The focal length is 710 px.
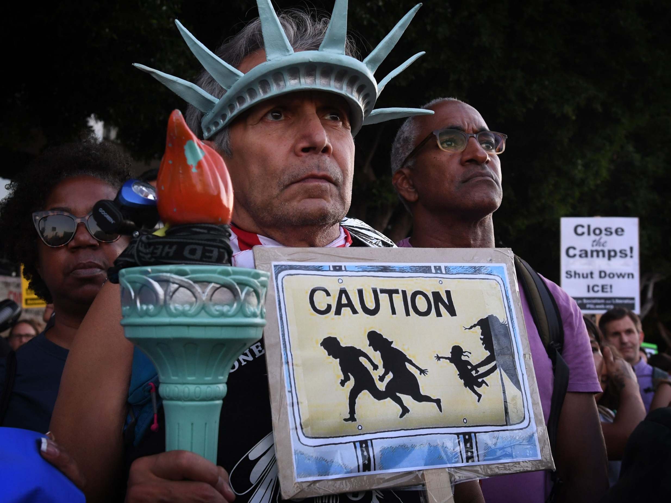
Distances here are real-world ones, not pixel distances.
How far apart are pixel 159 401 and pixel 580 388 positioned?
155 centimetres

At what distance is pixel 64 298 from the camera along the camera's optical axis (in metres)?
2.55

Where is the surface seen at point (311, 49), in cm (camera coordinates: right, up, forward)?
(-7, 58, 204)

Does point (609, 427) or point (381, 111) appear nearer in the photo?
point (381, 111)

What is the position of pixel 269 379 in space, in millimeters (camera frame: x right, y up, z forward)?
(-143, -277, 1546)

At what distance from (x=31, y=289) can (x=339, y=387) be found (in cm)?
205

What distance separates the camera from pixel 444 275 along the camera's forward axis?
1.81 metres

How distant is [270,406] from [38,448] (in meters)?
0.48

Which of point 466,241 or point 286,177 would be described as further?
point 466,241

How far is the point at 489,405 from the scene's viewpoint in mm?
1709

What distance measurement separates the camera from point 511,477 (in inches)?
93.7

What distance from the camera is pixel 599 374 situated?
4180 millimetres

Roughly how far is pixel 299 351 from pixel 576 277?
806cm

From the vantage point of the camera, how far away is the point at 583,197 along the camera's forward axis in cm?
1567

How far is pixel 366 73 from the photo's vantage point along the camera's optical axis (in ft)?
6.14

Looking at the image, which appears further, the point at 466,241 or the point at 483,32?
the point at 483,32

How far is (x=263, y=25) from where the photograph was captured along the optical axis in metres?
1.77

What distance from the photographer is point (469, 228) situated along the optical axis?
10.0ft

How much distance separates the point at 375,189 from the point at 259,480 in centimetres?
844

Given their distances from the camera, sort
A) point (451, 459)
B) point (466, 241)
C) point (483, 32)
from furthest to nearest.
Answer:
point (483, 32), point (466, 241), point (451, 459)

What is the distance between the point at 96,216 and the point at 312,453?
0.66 metres

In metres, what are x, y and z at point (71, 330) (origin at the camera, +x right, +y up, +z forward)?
(-0.94, -0.28, 2.54)

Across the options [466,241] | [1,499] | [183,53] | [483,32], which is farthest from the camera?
[483,32]
